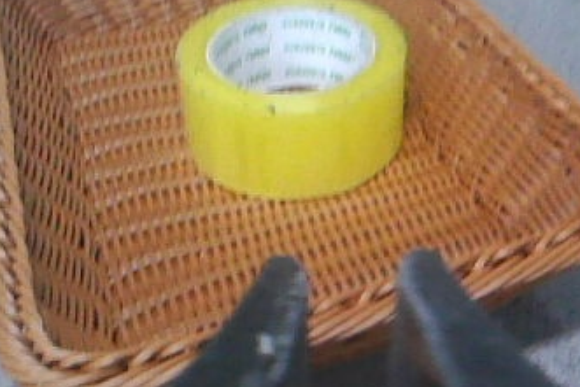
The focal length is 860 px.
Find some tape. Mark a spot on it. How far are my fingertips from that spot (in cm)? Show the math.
Where the fingertips would meet: at (345, 355), depth ≈ 11.6 cm
Tape: at (295, 74), depth ≈ 43.7 cm
Forward = object depth − fingertip depth = 43.7 − 11.6 = 32.1 cm
Right of the fingertips ≈ -2.6 cm
Down from the fingertips ≈ -5.1 cm
Total distance = √(forward² + right² + down²) = √(32.1² + (-2.6)² + (-5.1)²) = 32.6 cm
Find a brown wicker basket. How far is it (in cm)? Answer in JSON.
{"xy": [120, 254], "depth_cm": 36.6}
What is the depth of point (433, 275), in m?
0.103
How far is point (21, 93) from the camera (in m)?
0.391
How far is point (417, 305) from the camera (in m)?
0.094
